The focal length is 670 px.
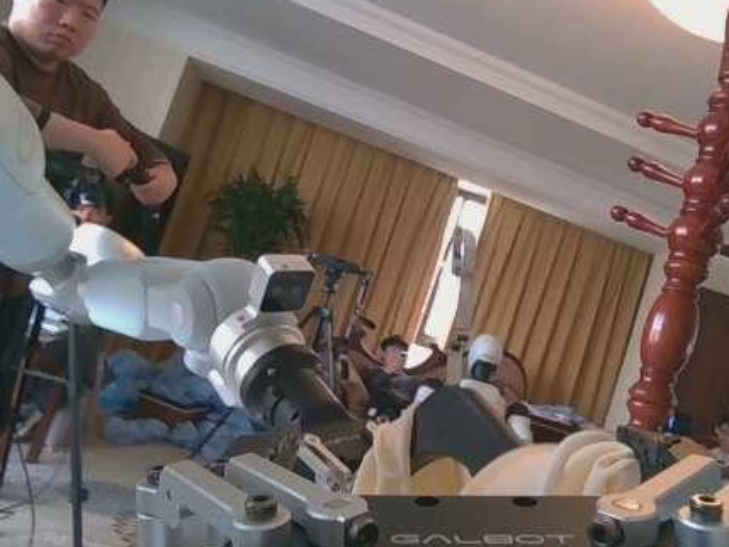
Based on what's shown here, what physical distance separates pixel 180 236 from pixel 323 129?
134.2 cm

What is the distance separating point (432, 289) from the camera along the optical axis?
5376 millimetres

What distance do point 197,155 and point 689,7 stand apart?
375.4 cm

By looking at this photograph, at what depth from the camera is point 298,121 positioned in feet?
16.92

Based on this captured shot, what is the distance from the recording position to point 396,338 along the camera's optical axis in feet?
15.10

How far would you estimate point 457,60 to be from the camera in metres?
3.72

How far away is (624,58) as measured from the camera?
3.19 m

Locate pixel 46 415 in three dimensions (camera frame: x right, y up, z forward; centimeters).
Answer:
(-133.1, -59.9, 291.1)

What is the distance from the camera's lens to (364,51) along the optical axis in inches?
156.07

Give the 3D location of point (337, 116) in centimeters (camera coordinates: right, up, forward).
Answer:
(-18.1, 109.1, 467.8)

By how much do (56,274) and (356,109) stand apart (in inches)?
161.70

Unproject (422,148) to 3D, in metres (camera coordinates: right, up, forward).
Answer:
(0.418, 0.892, 4.758)

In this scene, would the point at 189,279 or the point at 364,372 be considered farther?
the point at 364,372

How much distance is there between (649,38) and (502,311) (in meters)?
2.94

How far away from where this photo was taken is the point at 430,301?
5.37 meters

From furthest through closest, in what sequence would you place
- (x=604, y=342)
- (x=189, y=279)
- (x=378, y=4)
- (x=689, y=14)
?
(x=604, y=342) > (x=378, y=4) > (x=689, y=14) > (x=189, y=279)

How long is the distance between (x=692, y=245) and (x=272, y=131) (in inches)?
171.98

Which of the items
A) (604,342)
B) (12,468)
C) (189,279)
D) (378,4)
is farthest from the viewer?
(604,342)

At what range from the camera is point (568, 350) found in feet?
18.18

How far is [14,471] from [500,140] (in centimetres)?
348.3

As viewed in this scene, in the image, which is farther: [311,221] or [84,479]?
[311,221]

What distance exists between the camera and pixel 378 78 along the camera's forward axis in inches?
169.62

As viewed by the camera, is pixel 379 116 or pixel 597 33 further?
pixel 379 116
